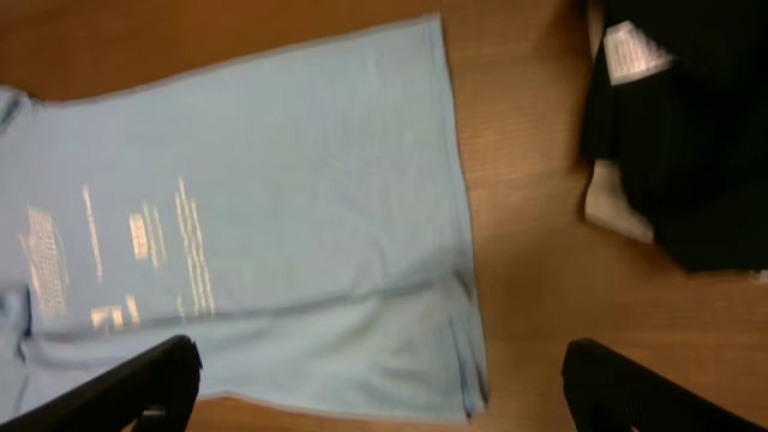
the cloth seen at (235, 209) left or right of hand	left
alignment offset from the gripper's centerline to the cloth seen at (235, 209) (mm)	134 left and 72 down
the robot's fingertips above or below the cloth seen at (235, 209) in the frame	below
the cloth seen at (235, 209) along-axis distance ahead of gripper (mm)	252
